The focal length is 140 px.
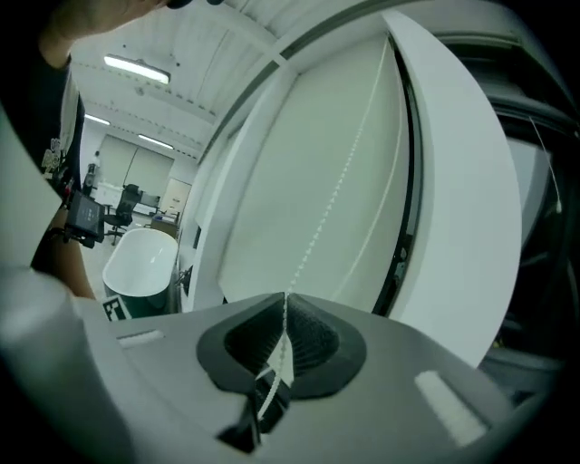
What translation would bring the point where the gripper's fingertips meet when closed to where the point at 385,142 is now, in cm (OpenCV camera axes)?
(22.7, -24.6, 13.4)

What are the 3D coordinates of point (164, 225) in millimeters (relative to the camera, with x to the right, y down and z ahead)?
(-1978, -44, 1730)

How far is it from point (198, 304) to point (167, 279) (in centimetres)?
55.7

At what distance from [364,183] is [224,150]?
219.6 centimetres

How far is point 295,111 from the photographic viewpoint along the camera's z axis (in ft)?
1.865

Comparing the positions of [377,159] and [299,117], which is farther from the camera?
[299,117]

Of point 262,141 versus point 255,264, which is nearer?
point 255,264

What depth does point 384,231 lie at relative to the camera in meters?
0.206

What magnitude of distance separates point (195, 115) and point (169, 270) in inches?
97.11

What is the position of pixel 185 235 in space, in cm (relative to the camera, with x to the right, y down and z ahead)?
(-163.0, 11.4, 185.1)

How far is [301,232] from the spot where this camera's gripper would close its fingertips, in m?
0.255

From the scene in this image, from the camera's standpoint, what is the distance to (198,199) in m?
1.879

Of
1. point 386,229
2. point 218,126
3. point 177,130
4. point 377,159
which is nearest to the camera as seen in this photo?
point 386,229

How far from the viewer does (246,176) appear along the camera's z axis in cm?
72.2

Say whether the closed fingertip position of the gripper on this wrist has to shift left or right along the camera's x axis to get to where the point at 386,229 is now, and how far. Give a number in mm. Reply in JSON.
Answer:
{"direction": "right", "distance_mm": 175}

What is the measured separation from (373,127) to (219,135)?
270.6 cm

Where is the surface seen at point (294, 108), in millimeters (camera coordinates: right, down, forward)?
(29, -648, 597)

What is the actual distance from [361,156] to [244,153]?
2.074ft

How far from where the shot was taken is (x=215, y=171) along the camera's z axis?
1732 mm

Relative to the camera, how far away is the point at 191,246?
76.02 inches

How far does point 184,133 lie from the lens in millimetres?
2499

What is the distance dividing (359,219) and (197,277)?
2.637 feet

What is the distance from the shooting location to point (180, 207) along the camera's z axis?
109.77 inches

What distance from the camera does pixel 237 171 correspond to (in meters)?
0.687

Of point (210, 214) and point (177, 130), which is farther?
point (177, 130)

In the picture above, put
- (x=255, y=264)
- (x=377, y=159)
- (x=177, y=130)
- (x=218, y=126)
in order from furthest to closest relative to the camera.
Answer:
1. (x=177, y=130)
2. (x=218, y=126)
3. (x=255, y=264)
4. (x=377, y=159)

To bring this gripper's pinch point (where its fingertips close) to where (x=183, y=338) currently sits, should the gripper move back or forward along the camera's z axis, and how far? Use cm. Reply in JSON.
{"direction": "back", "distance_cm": 6.3}
